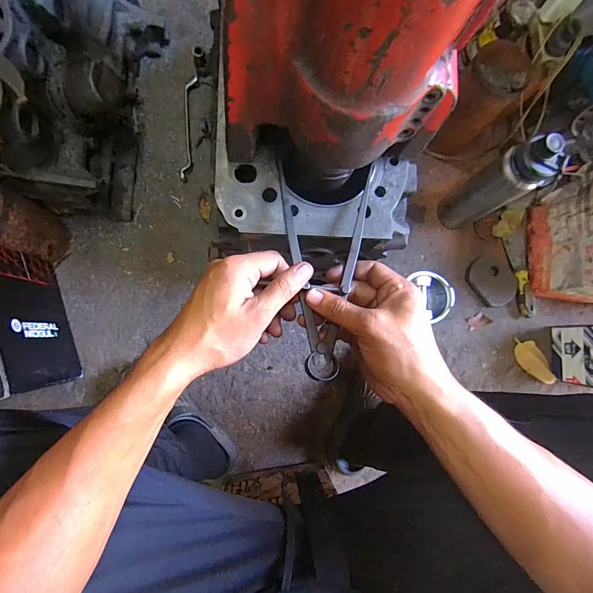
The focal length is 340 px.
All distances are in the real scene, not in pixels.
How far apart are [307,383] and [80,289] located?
48.8 cm

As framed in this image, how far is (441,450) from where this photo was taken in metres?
0.281

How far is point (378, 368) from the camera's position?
273 mm

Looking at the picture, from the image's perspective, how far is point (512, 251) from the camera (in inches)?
30.53

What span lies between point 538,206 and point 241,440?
2.651 feet

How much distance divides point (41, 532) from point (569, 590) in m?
0.378

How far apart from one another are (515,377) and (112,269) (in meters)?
0.883

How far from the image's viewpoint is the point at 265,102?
25.4cm

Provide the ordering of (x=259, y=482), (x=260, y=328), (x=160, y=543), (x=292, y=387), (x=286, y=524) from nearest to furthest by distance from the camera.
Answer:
(x=260, y=328) < (x=160, y=543) < (x=286, y=524) < (x=259, y=482) < (x=292, y=387)

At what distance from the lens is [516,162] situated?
1.836 ft

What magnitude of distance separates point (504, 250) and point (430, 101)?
2.141 ft

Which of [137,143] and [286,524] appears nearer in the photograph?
[286,524]

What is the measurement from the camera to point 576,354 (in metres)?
0.706

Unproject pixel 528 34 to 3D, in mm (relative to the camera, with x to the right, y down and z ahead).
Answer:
(427, -482, 660)

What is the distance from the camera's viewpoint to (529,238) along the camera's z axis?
783mm

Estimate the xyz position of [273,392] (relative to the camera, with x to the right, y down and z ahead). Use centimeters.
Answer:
(-4.8, 19.9, 69.5)

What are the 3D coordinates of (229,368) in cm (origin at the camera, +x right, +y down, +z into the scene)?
(-13.6, 14.7, 68.8)

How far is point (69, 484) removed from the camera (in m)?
0.223

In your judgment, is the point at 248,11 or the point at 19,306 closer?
the point at 248,11

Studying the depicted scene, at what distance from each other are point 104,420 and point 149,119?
0.694 metres

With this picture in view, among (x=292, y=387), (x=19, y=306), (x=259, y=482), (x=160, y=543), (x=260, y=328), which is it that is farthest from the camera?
(x=292, y=387)

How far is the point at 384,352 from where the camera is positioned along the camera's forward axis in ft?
0.867

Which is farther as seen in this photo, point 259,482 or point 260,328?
point 259,482
